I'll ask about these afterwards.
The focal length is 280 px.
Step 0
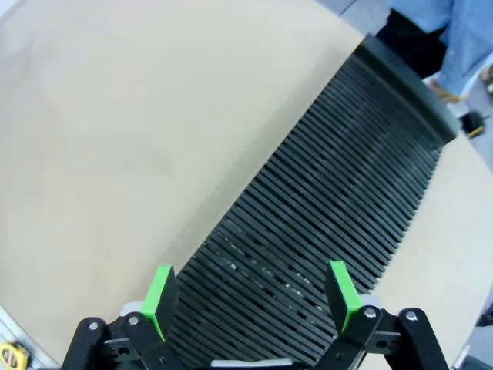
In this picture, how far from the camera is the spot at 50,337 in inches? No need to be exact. That's 9 inches.
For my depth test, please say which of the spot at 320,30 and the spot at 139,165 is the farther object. The spot at 320,30, by depth.
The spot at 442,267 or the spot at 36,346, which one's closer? The spot at 36,346, by the look of it.
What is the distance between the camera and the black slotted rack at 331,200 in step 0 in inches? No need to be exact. The camera is 11 inches from the black slotted rack at 331,200 in step 0.
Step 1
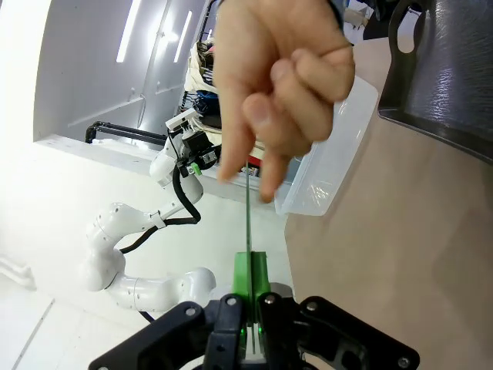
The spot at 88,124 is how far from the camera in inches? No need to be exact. Roughly 96 inches from the viewpoint.
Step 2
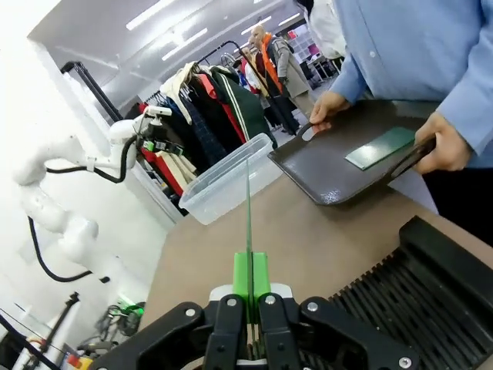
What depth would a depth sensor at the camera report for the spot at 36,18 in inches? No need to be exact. Roughly 54 inches from the viewpoint.
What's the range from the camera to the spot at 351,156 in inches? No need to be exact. 19 inches from the camera.
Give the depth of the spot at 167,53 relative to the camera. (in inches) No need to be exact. Roughly 180 inches.
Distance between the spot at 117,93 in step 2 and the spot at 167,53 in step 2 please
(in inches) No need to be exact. Estimated: 47 inches.
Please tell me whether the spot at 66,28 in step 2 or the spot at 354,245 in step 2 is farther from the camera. The farther one is the spot at 66,28 in step 2.
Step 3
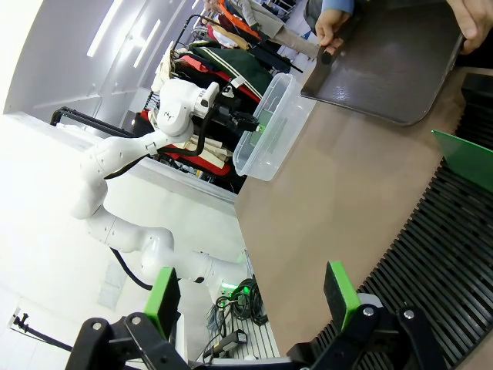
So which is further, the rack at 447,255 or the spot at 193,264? The spot at 193,264, I'd say.
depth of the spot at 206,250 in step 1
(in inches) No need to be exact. Roughly 77 inches from the viewpoint.
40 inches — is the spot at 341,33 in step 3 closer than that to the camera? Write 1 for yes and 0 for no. 1
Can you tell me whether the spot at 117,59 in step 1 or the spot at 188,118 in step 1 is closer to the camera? the spot at 188,118 in step 1
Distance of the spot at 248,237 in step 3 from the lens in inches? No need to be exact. The spot at 248,237 in step 3 sits about 33 inches away.
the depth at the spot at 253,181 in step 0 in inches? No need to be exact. 11 inches, roughly.
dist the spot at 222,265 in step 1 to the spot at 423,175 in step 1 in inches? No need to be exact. It's about 72 inches.
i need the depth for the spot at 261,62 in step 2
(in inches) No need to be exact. Roughly 130 inches from the viewpoint.
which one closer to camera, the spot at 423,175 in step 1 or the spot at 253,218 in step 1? The nearer one is the spot at 423,175 in step 1.
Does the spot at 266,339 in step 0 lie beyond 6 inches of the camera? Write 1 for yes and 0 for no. 1
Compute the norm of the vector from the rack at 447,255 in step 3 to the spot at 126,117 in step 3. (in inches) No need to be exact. Around 247 inches.
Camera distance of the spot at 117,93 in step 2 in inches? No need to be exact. Around 179 inches.
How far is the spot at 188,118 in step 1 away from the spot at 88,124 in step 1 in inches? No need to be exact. About 94 inches, straight-line.
